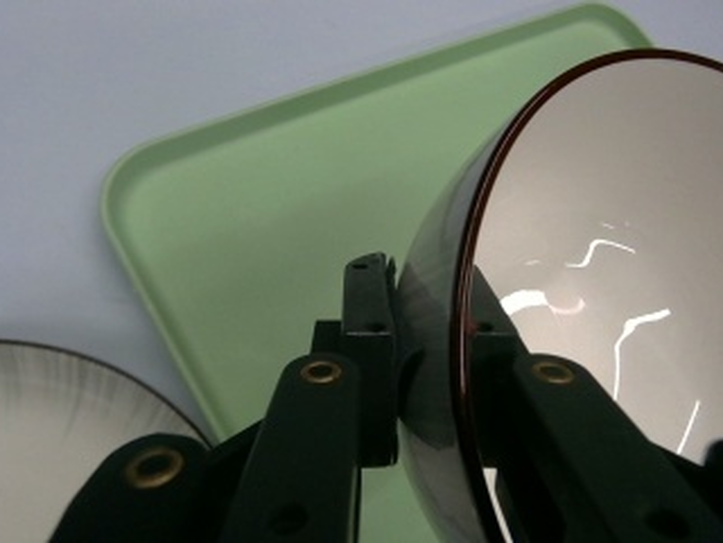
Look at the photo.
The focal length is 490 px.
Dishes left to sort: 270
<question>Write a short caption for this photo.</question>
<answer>A dark gripper holds the rim of a shiny, dark-edged bowl above a green tray.</answer>
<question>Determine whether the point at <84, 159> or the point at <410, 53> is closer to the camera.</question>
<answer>It looks like the point at <84, 159> is nearer.</answer>
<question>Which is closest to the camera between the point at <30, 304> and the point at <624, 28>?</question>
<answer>The nearer one is the point at <30, 304>.</answer>
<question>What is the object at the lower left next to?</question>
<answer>The green tray</answer>
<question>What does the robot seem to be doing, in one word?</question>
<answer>Grasping</answer>
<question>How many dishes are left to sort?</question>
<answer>There are 270 dishes left to sort.</answer>
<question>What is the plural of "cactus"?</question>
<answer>Cacti or cactuses</answer>
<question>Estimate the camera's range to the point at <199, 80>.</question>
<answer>I'd estimate 0.25m.</answer>
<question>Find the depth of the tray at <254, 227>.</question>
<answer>Somewhere near 0.23m.</answer>
